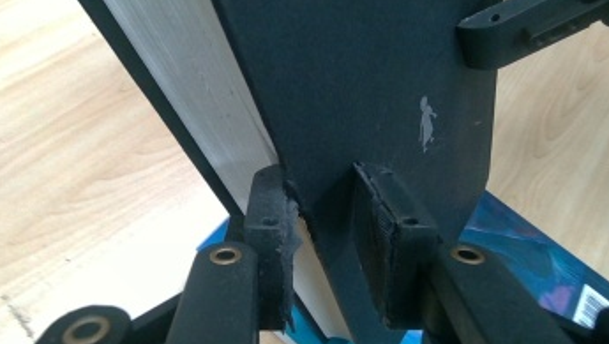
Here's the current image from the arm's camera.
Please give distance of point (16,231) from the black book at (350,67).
0.236 m

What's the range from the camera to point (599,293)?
0.265 m

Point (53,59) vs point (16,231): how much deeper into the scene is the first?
0.058 m

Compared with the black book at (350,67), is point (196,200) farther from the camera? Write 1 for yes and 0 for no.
1

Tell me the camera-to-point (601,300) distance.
0.263 m

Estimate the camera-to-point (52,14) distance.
0.298 m

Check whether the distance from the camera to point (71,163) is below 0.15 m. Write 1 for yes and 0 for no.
0

